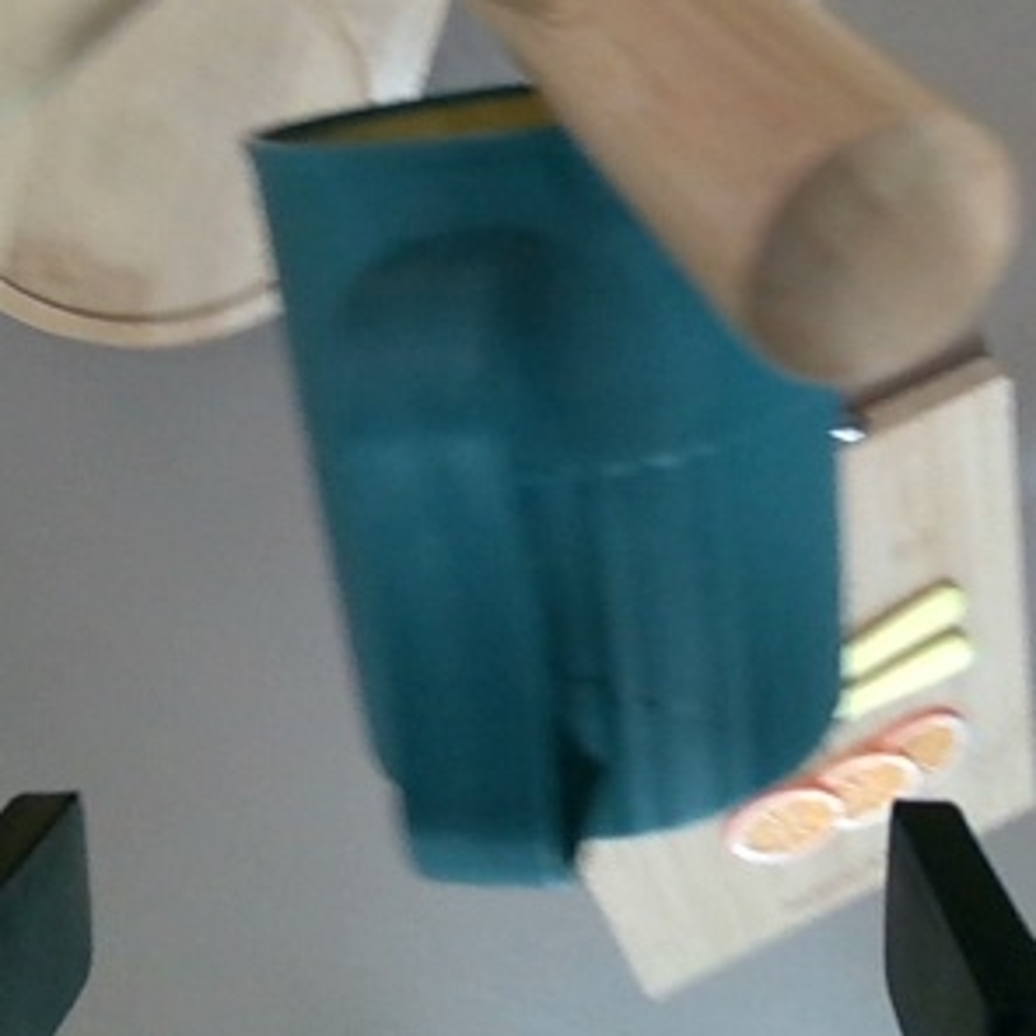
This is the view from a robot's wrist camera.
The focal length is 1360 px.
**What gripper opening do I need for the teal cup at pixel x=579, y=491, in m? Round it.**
0.06 m.

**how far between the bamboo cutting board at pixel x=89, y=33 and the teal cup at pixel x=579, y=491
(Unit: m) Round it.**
0.25 m.

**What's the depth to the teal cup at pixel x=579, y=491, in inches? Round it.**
6 in.

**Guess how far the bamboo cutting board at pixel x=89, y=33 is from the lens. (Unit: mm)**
347 mm.

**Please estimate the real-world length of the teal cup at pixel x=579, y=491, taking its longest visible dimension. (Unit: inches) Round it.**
4 in.

